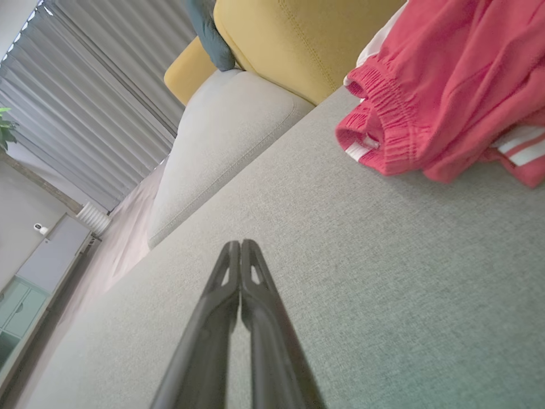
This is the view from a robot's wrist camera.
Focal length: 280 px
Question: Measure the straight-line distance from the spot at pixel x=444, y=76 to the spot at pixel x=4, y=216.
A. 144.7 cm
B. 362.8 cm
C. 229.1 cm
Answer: B

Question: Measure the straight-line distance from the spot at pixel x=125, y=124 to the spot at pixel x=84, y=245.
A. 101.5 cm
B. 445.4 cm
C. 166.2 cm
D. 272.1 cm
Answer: C

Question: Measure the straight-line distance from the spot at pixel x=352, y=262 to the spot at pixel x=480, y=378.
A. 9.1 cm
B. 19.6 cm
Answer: A

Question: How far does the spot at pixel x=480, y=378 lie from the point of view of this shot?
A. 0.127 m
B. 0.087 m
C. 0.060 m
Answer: A

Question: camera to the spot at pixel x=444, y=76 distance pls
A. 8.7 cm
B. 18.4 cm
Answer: B

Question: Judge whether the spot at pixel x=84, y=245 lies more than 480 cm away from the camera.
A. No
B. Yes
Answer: A

